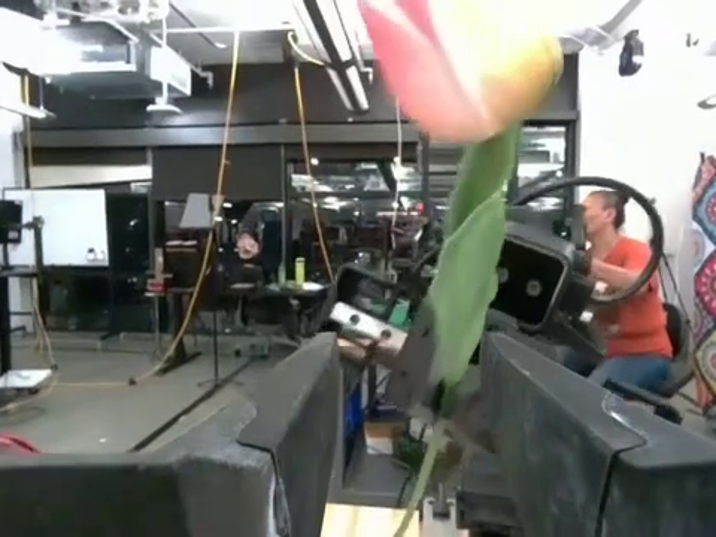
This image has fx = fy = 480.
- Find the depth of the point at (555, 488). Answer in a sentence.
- The point at (555, 488) is at a depth of 0.07 metres.
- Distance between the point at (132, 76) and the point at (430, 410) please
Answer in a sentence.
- The segment joining the point at (132, 76) and the point at (430, 410) has a length of 4.60 metres.
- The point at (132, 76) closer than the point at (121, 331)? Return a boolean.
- True
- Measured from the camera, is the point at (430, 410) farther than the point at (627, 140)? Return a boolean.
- False
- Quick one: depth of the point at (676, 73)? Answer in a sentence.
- From the viewpoint of this photo, the point at (676, 73) is 4.14 metres away.
